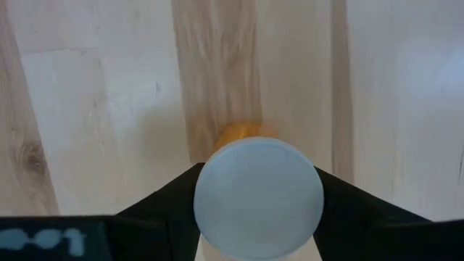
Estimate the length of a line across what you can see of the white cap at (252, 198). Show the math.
Physical size ≈ 4.4 cm
Edge pixels: (194, 198), (322, 198)
Apparent size = 322 - 194 = 128 px
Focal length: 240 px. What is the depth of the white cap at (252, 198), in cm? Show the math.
Depth = focal length * physical size / apparent size = 240 * 4.4 / 128 = 8.2 cm
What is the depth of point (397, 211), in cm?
6.2
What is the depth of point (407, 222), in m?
0.056
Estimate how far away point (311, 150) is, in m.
0.152
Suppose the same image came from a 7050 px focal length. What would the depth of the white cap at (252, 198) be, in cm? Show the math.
Depth = focal length * physical size / apparent size = 7050 * 4.4 / 128 = 242.3 cm
